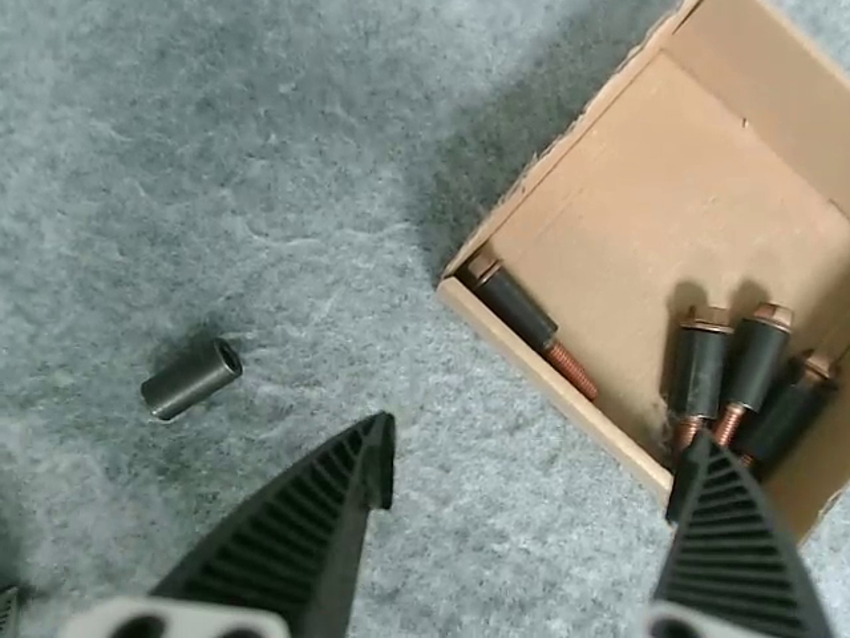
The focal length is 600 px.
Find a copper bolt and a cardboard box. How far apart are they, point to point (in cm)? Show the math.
Copper bolt: at (567, 362), depth: about 24.1 cm
Cardboard box: at (695, 186), depth: about 25.2 cm
Offset across the image: about 9.2 cm
Depth offset = 25.2 - 24.1 = 1.1 cm
Distance = sqrt(offset across the image^2 + depth offset^2) = sqrt(9.2^2 + 1.1^2) = 9.3 cm
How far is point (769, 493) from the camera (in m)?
0.231
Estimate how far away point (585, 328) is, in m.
0.248
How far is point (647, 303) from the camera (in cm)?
25.0
